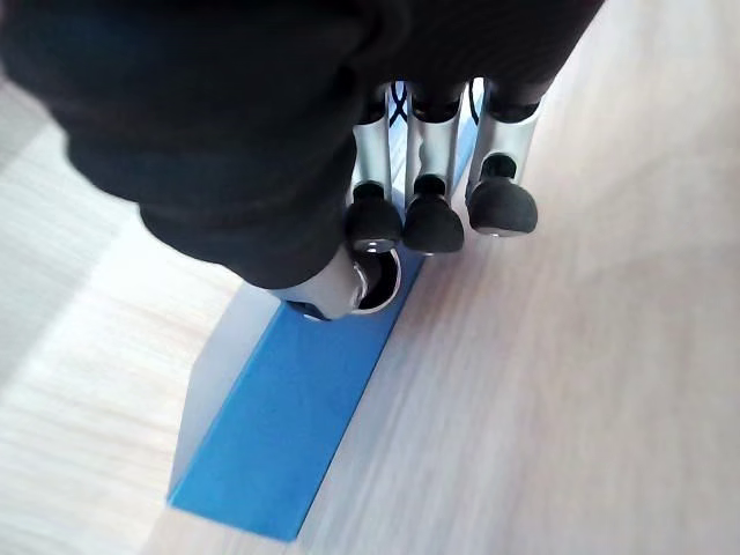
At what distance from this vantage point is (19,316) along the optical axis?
0.996ft

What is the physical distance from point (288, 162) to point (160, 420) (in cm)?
34.7

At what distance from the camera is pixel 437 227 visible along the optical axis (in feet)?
0.39

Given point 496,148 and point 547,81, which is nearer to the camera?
point 547,81

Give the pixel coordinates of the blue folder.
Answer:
(290, 429)

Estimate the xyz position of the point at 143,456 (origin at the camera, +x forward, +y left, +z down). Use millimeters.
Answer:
(326, 185, 143)

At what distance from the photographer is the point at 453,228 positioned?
12.0 cm

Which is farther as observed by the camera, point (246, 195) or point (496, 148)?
point (496, 148)

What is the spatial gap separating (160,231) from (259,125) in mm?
33

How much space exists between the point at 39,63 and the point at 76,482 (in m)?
0.37

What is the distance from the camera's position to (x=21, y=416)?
0.960 feet

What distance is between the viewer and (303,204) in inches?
2.83

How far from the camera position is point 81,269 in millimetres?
326

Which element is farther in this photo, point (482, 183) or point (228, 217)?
point (482, 183)

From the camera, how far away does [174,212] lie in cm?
6.3

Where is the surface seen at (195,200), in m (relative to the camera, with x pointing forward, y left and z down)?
(0.060, 0.026, -0.016)

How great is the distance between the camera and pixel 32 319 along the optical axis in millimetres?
307
